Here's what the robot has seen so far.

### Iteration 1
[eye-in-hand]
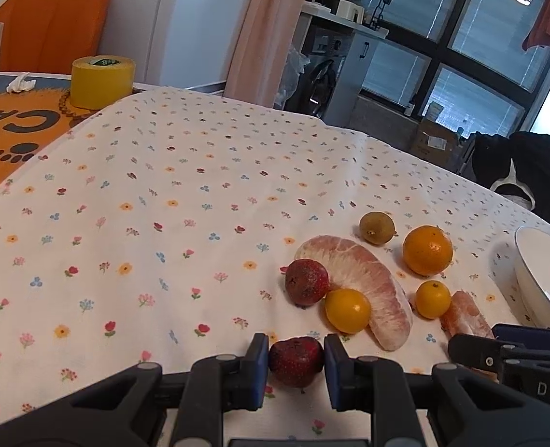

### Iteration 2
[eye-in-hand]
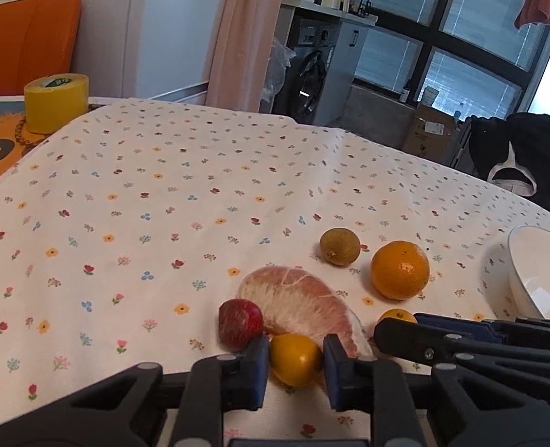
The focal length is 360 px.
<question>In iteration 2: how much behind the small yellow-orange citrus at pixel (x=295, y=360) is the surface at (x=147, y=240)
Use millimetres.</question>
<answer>89 mm</answer>
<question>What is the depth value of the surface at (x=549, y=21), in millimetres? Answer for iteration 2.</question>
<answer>1277 mm</answer>

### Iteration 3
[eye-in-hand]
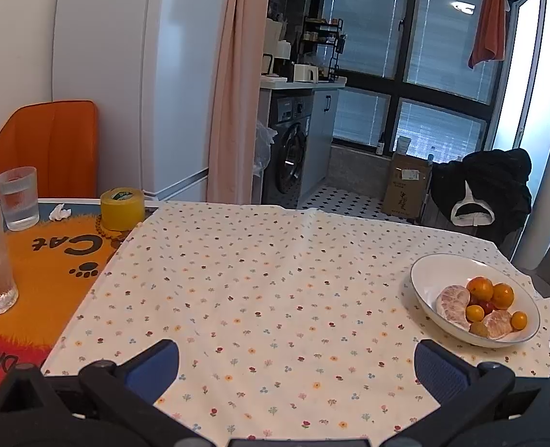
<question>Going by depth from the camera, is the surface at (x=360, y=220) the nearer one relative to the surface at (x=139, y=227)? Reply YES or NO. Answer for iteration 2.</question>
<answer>NO</answer>
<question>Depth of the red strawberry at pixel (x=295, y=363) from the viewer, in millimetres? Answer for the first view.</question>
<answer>131 mm</answer>
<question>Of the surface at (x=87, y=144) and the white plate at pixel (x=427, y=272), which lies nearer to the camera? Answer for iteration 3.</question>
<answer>The white plate at pixel (x=427, y=272)</answer>
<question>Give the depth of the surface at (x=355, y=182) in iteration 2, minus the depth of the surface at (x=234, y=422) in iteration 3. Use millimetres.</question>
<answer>81 mm</answer>
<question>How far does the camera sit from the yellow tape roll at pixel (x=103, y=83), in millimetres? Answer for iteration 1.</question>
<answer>356 mm</answer>
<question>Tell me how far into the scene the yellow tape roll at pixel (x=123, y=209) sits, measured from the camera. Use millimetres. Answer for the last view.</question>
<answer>569 mm</answer>
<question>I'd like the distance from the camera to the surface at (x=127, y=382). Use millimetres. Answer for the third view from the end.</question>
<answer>86 mm</answer>
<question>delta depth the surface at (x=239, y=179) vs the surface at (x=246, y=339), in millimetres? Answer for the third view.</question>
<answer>1116 mm</answer>
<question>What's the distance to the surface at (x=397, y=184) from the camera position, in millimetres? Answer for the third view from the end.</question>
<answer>392 mm</answer>
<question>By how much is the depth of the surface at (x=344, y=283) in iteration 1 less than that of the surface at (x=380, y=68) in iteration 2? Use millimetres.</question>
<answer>2346 mm</answer>
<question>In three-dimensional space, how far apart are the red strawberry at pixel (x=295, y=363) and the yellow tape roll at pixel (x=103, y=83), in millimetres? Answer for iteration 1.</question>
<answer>375 mm</answer>
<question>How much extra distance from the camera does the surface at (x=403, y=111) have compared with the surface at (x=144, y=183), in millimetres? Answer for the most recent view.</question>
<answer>1661 mm</answer>
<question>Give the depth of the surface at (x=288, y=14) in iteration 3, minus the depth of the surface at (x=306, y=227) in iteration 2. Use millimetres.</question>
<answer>2393 mm</answer>
